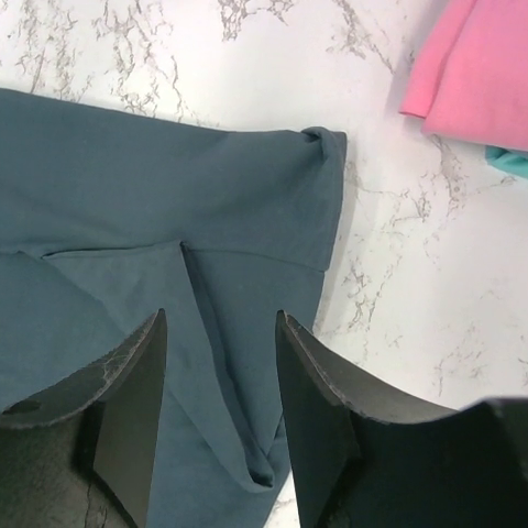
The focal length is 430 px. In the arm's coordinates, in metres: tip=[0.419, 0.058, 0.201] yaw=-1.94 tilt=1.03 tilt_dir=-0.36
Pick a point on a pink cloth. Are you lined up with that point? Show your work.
Pink cloth: pixel (495, 76)
Spot straight below the gripper: (225, 331)
Offset right in the image ~ 0.181 m
Offset up in the image ~ 0.164 m
Image right, in the arm's axes = (cos(yaw), sin(yaw)) = (cos(-1.94), sin(-1.94)) = (-0.361, -0.933)
Image up, in the arm's axes = (-sin(yaw), cos(yaw)) = (0.933, -0.361)
Move = offset right * image right + offset up * image up = 0.181 * (-0.361, -0.933) + 0.164 * (0.933, -0.361) = (0.088, -0.228) m
Target = tip + move = (0.419, 0.058) + (0.088, -0.228) = (0.507, -0.170) m
Length of the move = sqrt(0.088**2 + (-0.228)**2) = 0.244 m
Lined up (within 0.02 m)? 0.244 >= 0.02, so no
